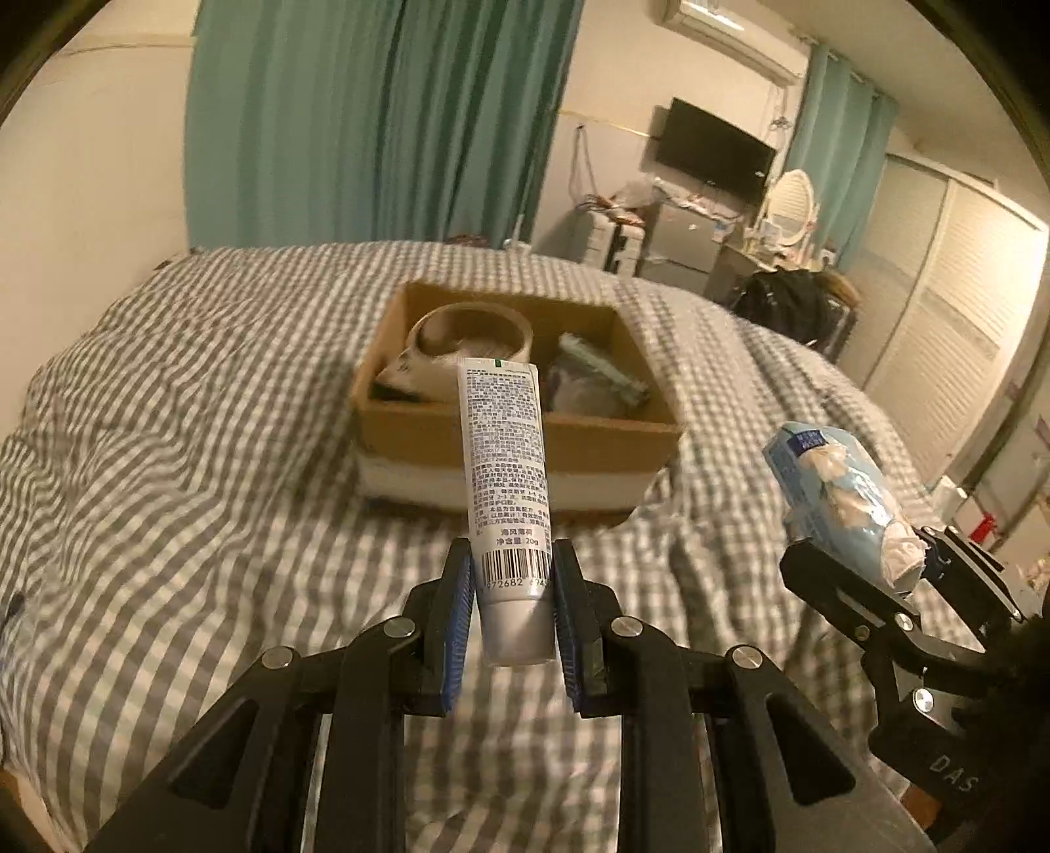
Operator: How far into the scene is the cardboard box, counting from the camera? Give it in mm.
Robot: Somewhere near 267 mm.
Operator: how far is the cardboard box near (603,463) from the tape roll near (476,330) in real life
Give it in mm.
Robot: Roughly 131 mm.
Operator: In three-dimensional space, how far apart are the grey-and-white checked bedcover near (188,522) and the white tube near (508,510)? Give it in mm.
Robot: I'd say 256 mm.
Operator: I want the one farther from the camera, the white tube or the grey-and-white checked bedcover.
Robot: The farther one is the grey-and-white checked bedcover.
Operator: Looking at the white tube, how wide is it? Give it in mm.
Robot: Something like 23 mm.
